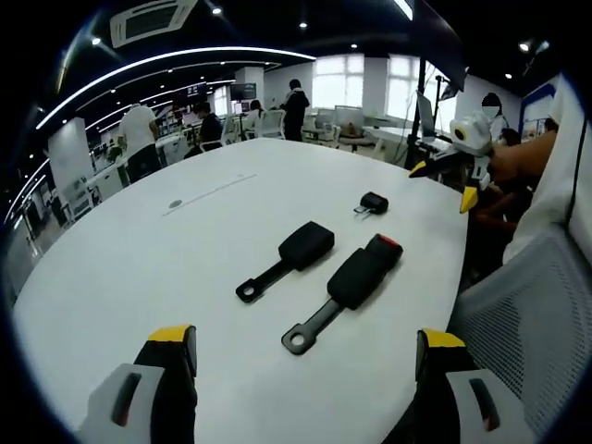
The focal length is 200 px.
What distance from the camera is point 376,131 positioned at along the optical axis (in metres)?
1.885

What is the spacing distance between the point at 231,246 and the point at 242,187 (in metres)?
0.223

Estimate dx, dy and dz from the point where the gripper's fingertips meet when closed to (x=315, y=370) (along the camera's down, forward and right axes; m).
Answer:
(0.072, 0.040, 0.009)

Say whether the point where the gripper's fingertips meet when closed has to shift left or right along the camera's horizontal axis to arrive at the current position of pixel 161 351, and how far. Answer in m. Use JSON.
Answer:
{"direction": "left", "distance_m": 0.069}

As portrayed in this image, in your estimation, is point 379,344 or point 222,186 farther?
point 222,186

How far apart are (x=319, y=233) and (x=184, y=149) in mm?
2447

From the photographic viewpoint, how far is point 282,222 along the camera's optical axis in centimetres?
34.5

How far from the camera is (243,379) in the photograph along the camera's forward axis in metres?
0.143

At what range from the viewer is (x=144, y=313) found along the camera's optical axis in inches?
7.00

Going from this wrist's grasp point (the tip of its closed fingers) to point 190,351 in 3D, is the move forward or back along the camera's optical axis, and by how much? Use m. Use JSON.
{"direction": "back", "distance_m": 0.041}

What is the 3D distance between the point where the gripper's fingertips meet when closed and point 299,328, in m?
0.083

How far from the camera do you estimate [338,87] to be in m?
3.936

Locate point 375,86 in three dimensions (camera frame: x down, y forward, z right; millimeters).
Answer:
(-3527, 3419, 1722)

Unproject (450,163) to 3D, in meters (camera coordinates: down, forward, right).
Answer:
(-0.140, 0.283, 0.288)

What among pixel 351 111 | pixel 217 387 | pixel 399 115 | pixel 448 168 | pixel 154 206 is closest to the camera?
pixel 217 387

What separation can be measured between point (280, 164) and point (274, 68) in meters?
6.367

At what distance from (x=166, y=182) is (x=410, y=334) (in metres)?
0.749

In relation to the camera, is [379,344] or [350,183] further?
[350,183]

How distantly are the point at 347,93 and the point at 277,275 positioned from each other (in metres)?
5.282

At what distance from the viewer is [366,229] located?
0.330 meters

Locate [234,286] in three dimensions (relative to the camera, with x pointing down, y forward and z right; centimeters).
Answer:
(6.6, 23.4, -8.7)

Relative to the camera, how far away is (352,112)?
2.836 m

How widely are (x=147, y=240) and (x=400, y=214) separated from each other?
0.521 metres

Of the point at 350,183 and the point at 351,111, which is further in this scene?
the point at 351,111

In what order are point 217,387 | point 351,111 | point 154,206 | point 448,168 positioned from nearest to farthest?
point 217,387 < point 448,168 < point 154,206 < point 351,111

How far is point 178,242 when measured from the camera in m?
0.292

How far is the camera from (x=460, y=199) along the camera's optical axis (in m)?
0.476
